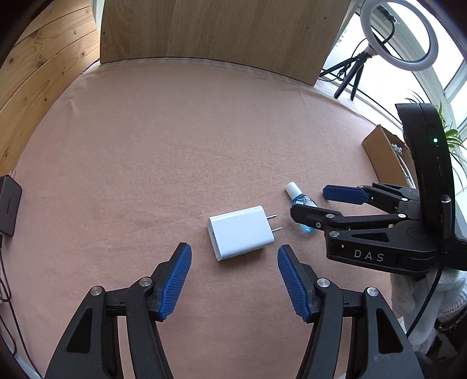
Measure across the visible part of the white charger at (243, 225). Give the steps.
Real span ≈ 3.5 cm
Edge pixels: (239, 210), (251, 250)
Apparent span = √((251 - 239)² + (250 - 210)²) = 42 px
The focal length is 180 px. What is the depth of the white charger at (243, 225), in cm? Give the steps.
Distance = focal length · real span / apparent span = 180 · 3.5 / 42 = 15.0 cm
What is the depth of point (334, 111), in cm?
33.9
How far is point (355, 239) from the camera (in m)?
0.10
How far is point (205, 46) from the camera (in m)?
0.28
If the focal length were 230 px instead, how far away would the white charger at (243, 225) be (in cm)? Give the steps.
Distance = focal length · real span / apparent span = 230 · 3.5 / 42 = 19.2 cm
